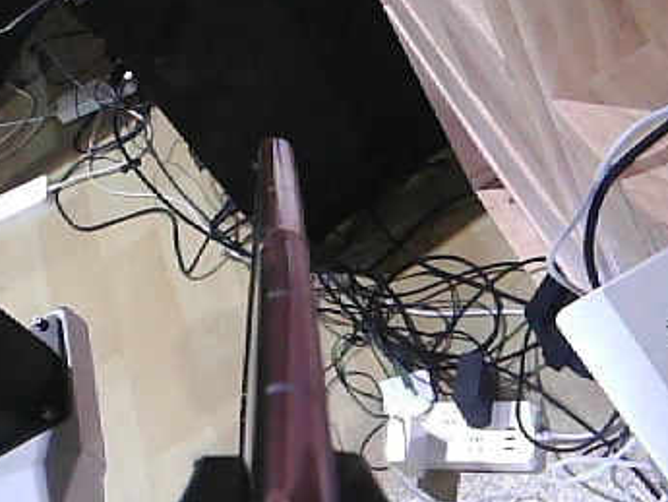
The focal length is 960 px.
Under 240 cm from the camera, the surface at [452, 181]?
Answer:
Yes
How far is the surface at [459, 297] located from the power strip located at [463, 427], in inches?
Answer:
8.9 in
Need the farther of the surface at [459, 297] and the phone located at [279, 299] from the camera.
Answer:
The surface at [459, 297]
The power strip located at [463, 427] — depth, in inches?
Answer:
50.3 in
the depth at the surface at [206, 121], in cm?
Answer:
138.6 cm
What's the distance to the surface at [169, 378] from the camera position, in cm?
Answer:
161.6 cm
